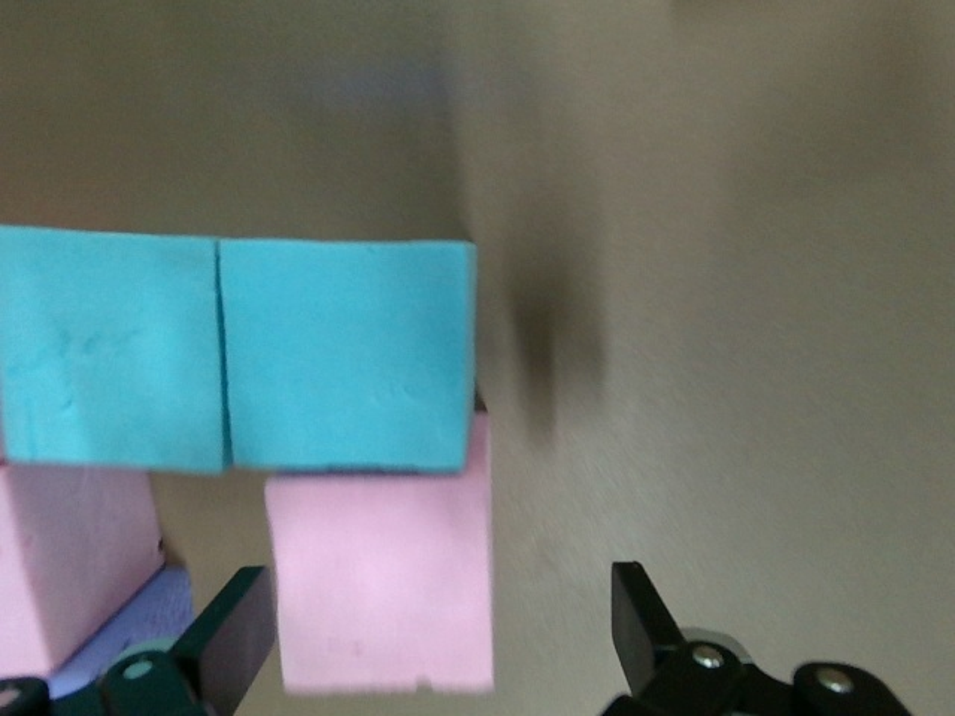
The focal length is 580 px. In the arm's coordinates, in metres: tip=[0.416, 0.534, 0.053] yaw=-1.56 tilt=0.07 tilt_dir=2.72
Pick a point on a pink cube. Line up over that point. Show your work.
Pink cube: at (382, 575)
Going straight down, the gripper lands at: (442, 570)
Gap right in the image ≈ -0.016 m
Gap up in the image ≈ 0.002 m
Image right, in the arm's axes = (cos(yaw), sin(yaw)) = (cos(-1.56), sin(-1.56)) = (0.011, -1.000)
Image up, in the arm's axes = (-sin(yaw), cos(yaw)) = (1.000, 0.011)
Move = gap right × image right + gap up × image up = -0.016 × (0.011, -1.000) + 0.002 × (1.000, 0.011) = (0.002, 0.016) m
Goal = tip + move = (0.416, 0.534) + (0.002, 0.016) = (0.418, 0.550) m
Distance to move = √(0.002² + 0.016²) = 0.016 m
Lined up before the move (within 0.02 m)? 0.016 < 0.02, so yes
